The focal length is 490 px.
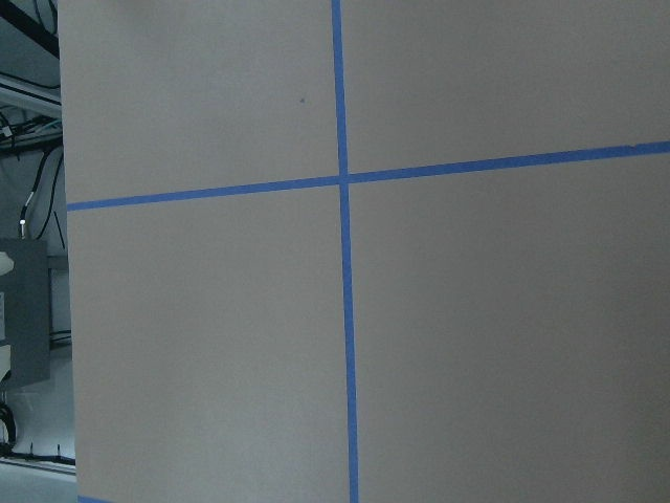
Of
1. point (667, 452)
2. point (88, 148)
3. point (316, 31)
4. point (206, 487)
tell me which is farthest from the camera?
point (88, 148)

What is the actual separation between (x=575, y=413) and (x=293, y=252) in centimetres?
31.9

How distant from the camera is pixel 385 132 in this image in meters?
0.501

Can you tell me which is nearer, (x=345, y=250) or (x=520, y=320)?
(x=520, y=320)

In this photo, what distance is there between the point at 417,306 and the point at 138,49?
1.534 ft

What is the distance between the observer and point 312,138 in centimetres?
52.9

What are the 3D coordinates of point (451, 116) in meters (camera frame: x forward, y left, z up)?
(0.477, -0.114, 0.134)

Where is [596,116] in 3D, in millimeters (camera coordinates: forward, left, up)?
(432, -233, 122)

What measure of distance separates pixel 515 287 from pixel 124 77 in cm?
53.5

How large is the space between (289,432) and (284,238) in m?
0.218

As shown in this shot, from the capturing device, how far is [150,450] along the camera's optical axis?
61.8cm

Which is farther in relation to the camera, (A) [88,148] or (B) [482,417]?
(A) [88,148]

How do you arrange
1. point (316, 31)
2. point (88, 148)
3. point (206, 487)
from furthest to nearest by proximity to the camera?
point (88, 148)
point (206, 487)
point (316, 31)

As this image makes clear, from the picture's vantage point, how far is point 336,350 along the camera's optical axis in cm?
52.4

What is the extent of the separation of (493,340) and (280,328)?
22.9 centimetres

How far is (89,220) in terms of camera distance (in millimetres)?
645

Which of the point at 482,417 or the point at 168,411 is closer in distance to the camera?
the point at 482,417

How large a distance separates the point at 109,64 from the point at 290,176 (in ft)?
0.994

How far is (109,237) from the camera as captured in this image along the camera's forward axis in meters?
0.634

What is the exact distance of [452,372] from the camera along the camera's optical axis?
1.578ft

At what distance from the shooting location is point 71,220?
0.655 metres

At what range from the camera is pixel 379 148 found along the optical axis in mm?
503

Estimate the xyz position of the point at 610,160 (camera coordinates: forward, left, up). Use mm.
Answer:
(429, -244, 82)
